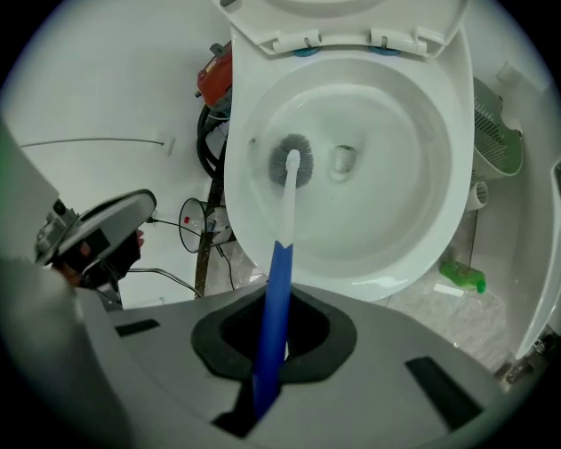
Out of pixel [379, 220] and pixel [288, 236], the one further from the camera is pixel [379, 220].
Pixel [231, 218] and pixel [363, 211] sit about 9.7 inches from each other.
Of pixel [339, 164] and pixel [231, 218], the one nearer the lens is pixel [231, 218].
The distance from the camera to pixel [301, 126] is 10.7 inches.
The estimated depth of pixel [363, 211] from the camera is 9.5 inches.
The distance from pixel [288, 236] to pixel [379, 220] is 7.4 inches.
